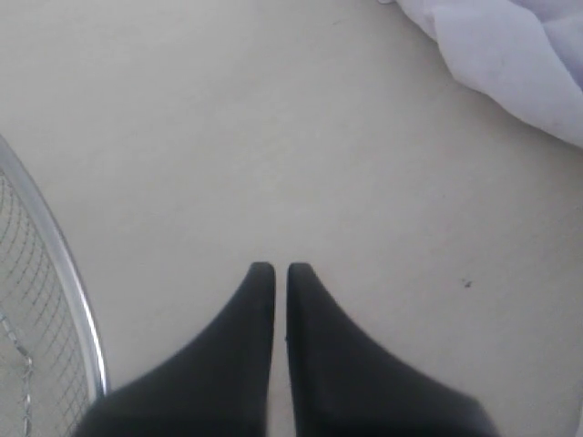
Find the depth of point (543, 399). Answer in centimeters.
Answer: 20.3cm from the camera.
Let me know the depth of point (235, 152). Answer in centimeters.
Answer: About 24.3cm.
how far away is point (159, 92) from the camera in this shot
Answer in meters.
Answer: 0.254m.
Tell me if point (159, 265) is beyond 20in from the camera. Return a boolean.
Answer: false
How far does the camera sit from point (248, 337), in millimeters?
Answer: About 76mm.
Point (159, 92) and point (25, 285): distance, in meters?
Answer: Somewhere around 0.120m.
